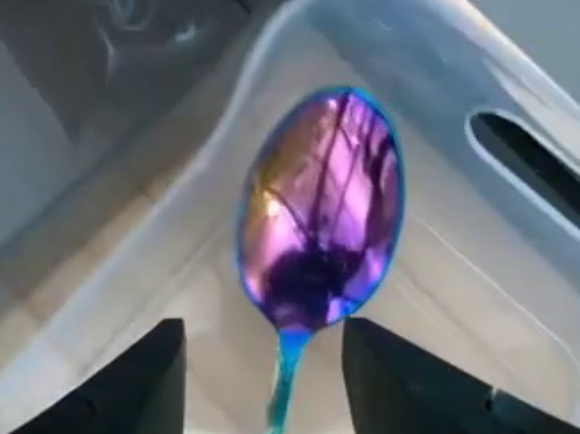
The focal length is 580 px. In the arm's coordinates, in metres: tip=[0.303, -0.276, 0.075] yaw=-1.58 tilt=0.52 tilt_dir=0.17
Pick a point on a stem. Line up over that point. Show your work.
Stem: at (290, 344)
Where the gripper would land: (272, 333)
Gap right in the picture ≈ 0.005 m
Gap up in the picture ≈ -0.003 m
Picture right, in the arm's axes = (cos(yaw), sin(yaw)) = (cos(-1.58), sin(-1.58)) = (-0.009, -1.000)
Picture up, in the arm's axes = (-sin(yaw), cos(yaw)) = (1.000, -0.009)
Move = gap right · picture right + gap up · picture up = 0.005 · (-0.009, -1.000) + (-0.003) · (1.000, -0.009) = (-0.003, -0.005) m
New position = tip + move = (0.303, -0.276) + (-0.003, -0.005) = (0.300, -0.281) m
Length of the move = √((-0.003)² + (-0.005)²) = 0.006 m
Lined up already (within 0.02 m)? 0.006 < 0.02, so yes
